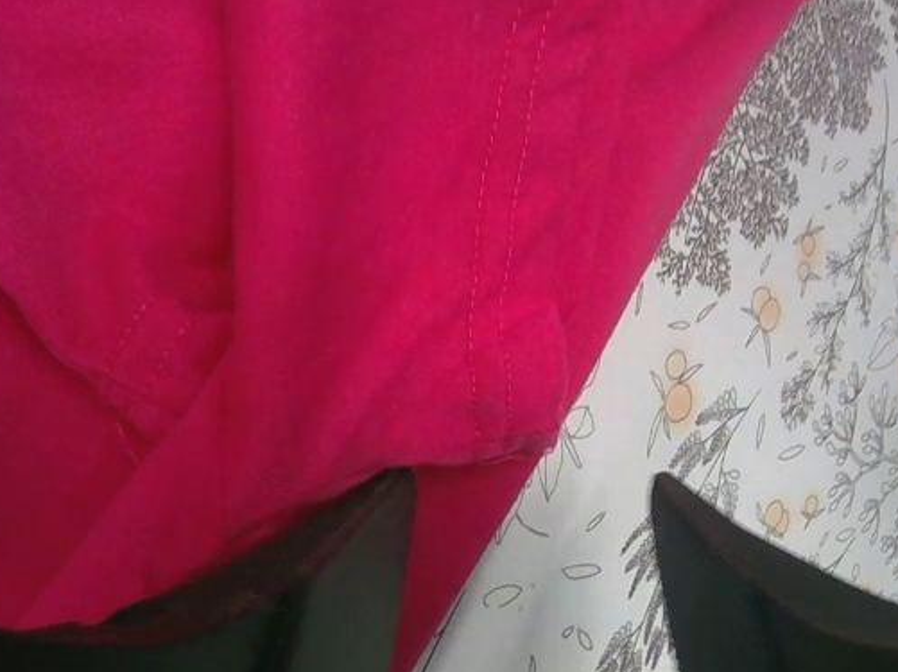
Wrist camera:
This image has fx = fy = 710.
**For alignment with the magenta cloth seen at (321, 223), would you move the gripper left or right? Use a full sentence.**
The magenta cloth seen at (321, 223) is positioned to the gripper's left.

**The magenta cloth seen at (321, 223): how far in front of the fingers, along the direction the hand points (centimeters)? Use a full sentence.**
To be level with the magenta cloth seen at (321, 223), the gripper must still advance 1.6 cm.

